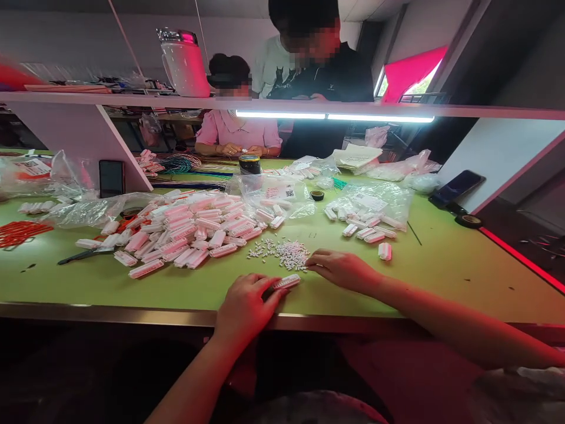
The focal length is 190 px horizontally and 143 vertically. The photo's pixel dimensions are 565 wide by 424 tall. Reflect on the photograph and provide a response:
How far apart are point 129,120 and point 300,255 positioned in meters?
2.718

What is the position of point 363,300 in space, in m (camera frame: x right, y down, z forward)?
(0.149, 0.216, 0.352)

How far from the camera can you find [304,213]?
1.761ft

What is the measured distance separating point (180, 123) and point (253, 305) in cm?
345.4

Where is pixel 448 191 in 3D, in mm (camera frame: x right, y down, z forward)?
(804, -130, 906)

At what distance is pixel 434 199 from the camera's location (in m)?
1.061

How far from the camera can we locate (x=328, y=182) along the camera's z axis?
28.15 inches

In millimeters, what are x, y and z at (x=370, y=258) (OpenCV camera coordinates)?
(199, 138, 427)

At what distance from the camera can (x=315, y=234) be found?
0.498 metres

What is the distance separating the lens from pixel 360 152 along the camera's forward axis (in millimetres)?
875

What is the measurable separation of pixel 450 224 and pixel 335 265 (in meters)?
0.479

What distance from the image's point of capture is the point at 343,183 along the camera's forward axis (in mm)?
749

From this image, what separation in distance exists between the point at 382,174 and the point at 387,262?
22.85 inches

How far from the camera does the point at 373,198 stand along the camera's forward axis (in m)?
0.591

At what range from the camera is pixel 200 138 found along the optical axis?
1.073 meters

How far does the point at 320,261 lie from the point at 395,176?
0.706 meters

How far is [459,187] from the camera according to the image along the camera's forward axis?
0.836m

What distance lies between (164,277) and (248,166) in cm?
42.5
